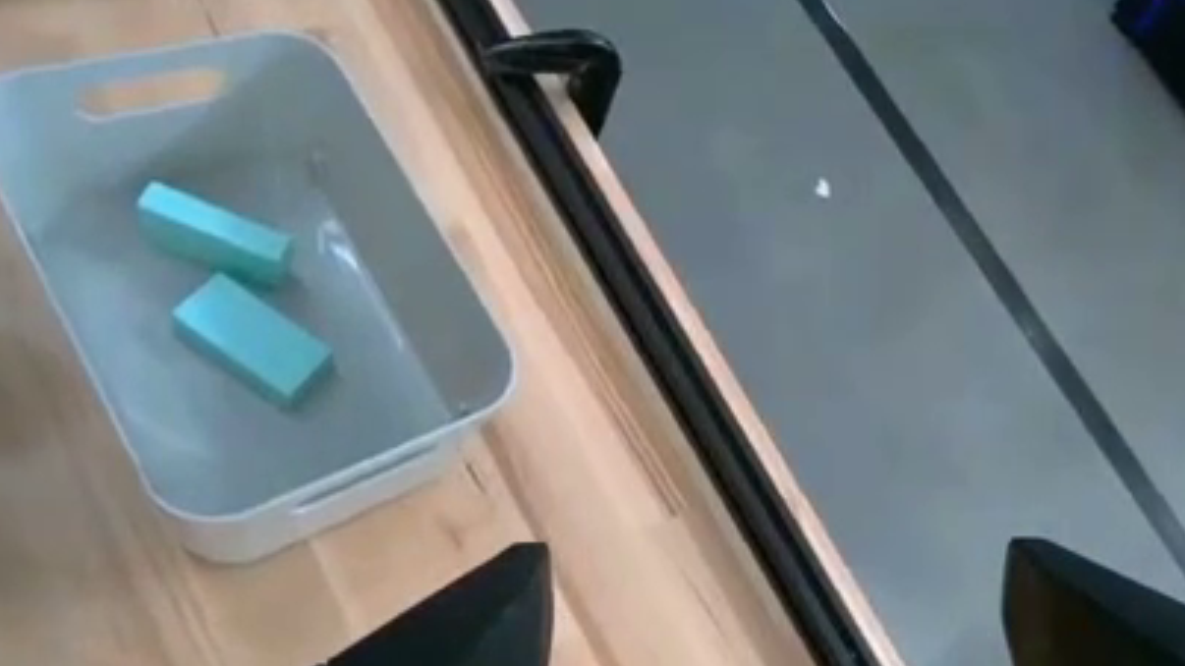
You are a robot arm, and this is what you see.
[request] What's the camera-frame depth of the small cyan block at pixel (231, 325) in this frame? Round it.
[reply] The camera is 41 centimeters from the small cyan block at pixel (231, 325).
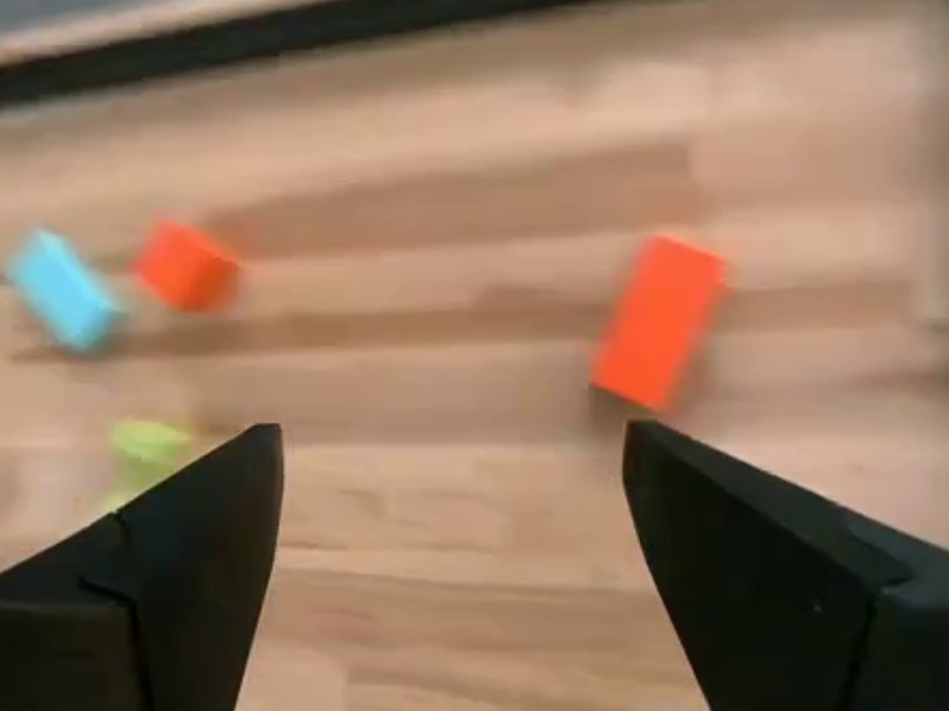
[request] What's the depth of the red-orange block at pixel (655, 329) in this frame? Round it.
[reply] The camera is 26 centimeters from the red-orange block at pixel (655, 329).
